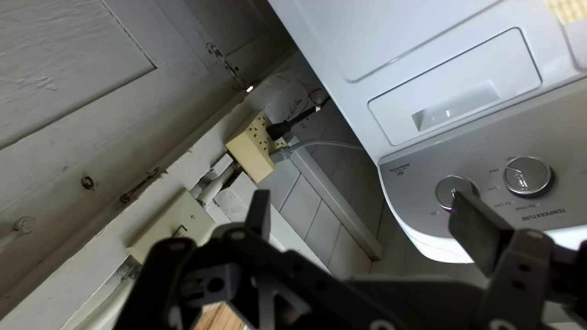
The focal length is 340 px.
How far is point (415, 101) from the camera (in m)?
0.53
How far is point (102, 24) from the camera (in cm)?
52.4
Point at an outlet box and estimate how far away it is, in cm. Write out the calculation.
Pixel: (251, 145)
Opposite edges: (241, 125), (274, 166)
Span in pixels = sqrt((274 - 241)^2 + (166 - 125)^2) = 53 px
True span ≈ 8.8 cm
Distance = focal length * true span / span in pixels = 340 * 8.8 / 53 = 56.5 cm
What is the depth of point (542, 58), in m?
0.45
